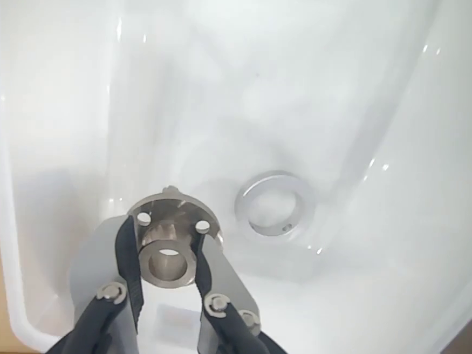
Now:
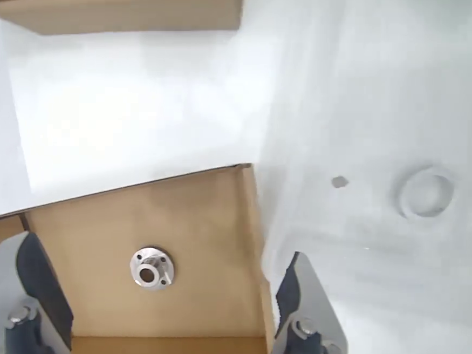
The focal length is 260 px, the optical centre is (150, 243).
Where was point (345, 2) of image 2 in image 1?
out of view
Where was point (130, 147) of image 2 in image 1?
out of view
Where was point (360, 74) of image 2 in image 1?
[182, 41]
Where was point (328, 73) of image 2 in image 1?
[138, 38]
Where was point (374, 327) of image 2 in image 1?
hidden
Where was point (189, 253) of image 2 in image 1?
hidden
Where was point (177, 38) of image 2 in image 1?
out of view
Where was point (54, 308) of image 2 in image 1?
on the gripper
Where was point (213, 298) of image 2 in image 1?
hidden
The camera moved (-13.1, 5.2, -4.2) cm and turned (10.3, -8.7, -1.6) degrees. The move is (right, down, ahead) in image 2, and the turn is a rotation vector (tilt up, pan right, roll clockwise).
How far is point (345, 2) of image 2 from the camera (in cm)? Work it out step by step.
Match in image 1: out of view, so can't triangulate
Depth ~ 19.0 cm
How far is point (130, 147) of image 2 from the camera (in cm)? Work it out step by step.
Match in image 1: out of view, so can't triangulate
Depth ~ 28.0 cm
